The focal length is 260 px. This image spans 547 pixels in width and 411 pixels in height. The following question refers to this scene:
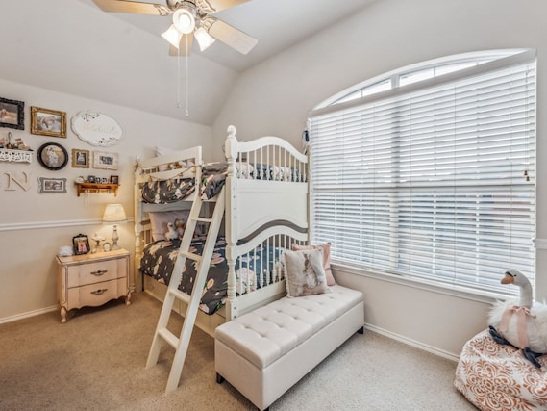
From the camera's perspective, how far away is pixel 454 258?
6.81 ft

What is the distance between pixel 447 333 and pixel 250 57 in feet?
12.1

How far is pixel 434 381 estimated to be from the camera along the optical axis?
1.82 metres

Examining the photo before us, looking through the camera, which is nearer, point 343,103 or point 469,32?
point 469,32

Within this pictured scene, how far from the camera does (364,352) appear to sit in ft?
7.10

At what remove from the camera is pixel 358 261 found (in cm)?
264

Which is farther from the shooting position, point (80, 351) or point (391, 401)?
point (80, 351)

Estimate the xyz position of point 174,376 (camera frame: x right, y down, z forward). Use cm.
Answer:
(-67, 116, 176)

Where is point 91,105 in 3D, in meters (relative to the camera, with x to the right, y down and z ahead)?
(-2.24, -1.24, 3.20)

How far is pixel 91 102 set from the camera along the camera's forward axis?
3.20 meters

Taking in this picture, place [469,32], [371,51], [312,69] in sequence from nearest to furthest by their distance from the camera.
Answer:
[469,32]
[371,51]
[312,69]

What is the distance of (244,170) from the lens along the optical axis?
7.26 feet

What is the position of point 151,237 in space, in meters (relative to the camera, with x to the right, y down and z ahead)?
(-1.66, 0.43, 3.51)

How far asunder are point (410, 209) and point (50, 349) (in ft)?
11.1

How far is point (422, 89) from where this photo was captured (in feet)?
7.15

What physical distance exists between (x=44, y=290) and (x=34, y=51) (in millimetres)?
2526

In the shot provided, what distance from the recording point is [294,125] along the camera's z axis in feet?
10.3

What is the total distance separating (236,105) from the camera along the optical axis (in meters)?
3.93

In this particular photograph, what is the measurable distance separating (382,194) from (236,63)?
265cm

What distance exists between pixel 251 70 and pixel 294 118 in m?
1.16

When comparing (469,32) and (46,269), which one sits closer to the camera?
(469,32)

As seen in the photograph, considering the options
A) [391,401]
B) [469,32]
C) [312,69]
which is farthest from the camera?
[312,69]

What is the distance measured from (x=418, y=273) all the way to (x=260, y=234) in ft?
4.72
